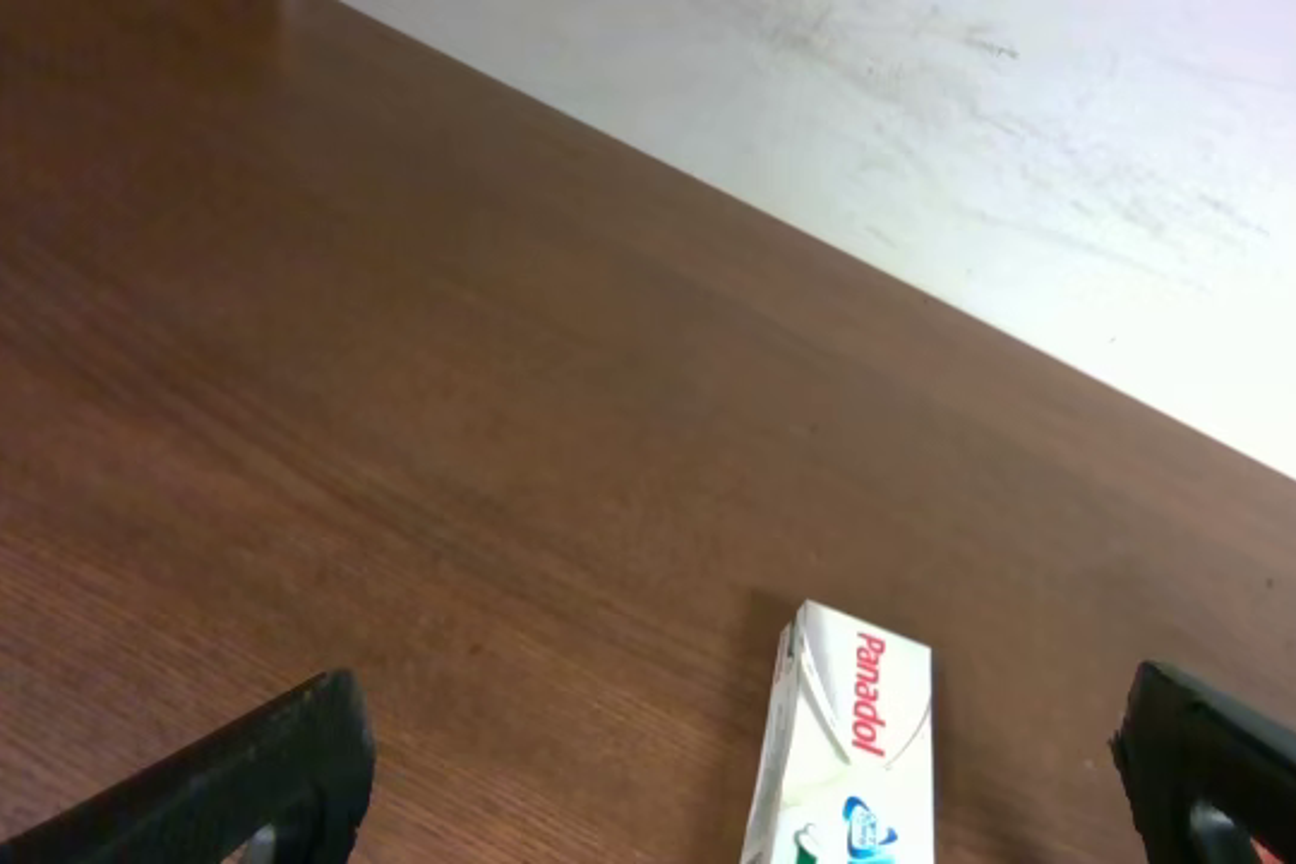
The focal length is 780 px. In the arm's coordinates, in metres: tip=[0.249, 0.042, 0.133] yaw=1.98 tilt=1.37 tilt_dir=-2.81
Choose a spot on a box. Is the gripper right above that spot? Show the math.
Box: at (843, 776)
Going straight down, the gripper lands: below the image
Offset right in the image ≈ 0.076 m
Offset up in the image ≈ 0.065 m
Image right, in the arm's axes = (cos(yaw), sin(yaw)) = (cos(1.98), sin(1.98)) = (-0.398, 0.917)
Image up, in the arm's axes = (-sin(yaw), cos(yaw)) = (-0.917, -0.398)
Move = offset right * image right + offset up * image up = 0.076 * (-0.398, 0.917) + 0.065 * (-0.917, -0.398) = (-0.090, 0.044) m
New position = tip + move = (0.249, 0.042) + (-0.090, 0.044) = (0.159, 0.086) m
Distance to move = sqrt((-0.090)^2 + 0.044^2) = 0.100 m
Lined up (within 0.02 m)? 0.100 >= 0.02, so no
